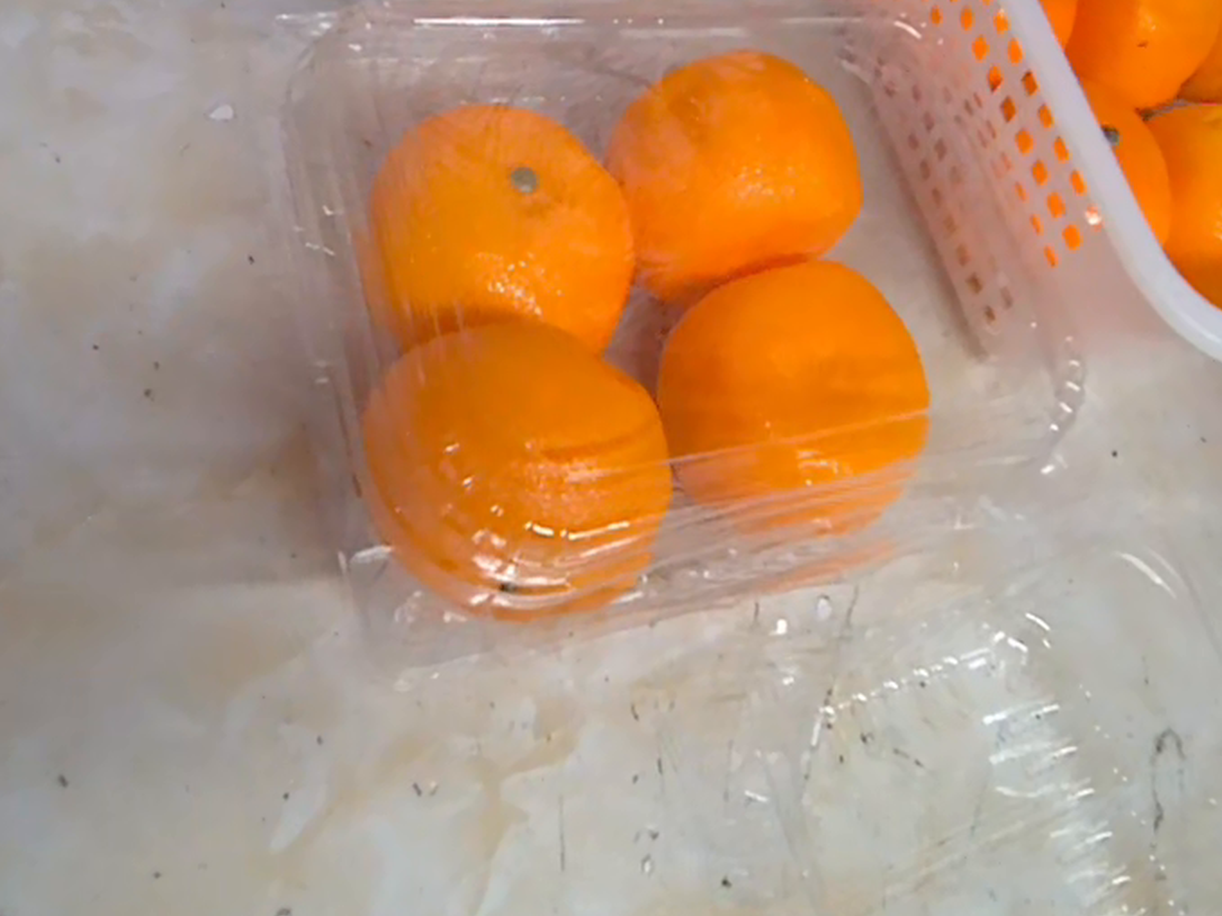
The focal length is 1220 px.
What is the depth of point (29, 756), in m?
0.264
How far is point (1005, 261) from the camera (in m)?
0.376
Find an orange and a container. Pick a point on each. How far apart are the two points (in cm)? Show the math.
Orange: pixel (735, 157), depth ≈ 33.1 cm
Container: pixel (400, 60), depth ≈ 37.8 cm
Difference across the image ≈ 10.5 cm
Depth difference = 37.8 − 33.1 = 4.7 cm
Total distance = √(difference across the image² + depth difference²) = √(10.5² + 4.7²) = 11.5 cm
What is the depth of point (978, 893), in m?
0.337
